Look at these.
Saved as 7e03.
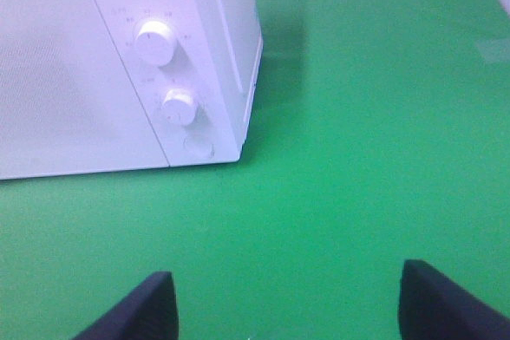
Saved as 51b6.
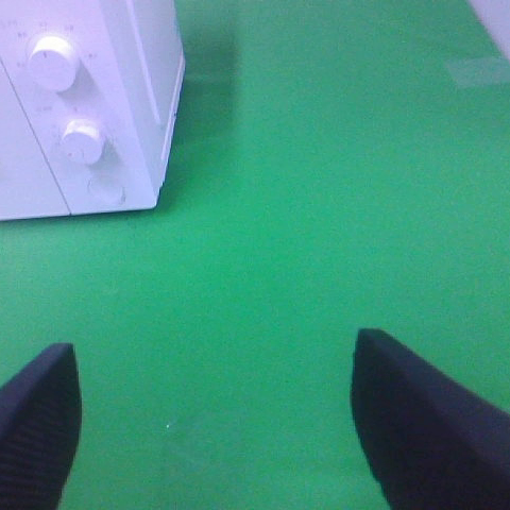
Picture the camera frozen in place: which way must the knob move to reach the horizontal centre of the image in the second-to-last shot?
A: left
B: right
B
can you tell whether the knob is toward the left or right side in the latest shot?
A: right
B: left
B
